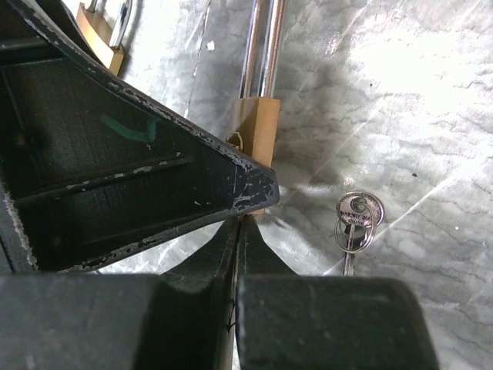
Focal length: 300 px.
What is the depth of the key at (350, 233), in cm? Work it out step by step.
Physical size ≈ 1.8 cm
Edge pixels: (335, 233), (374, 234)
Size in the image = √((374 - 335)² + (234 - 233)²) = 39 px
Distance from the camera = focal length · physical size / size in the image = 300 · 1.8 / 39 = 13.8 cm
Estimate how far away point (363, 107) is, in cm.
13.0
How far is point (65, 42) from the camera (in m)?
0.08
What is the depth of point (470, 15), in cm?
10.3
